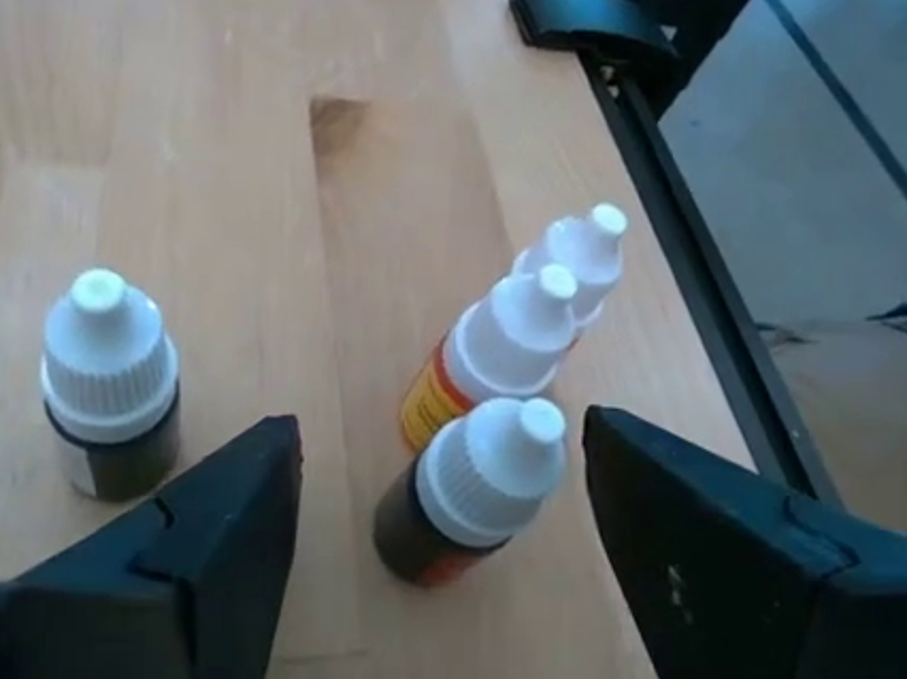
The TCP must translate sideways to align with the small white-capped dropper bottle located at column 492, row 360, by 8 millimeters to the right.
The up/down move of the end effector in its own frame that lines it up with the small white-capped dropper bottle located at column 492, row 360 is 12 millimeters up.
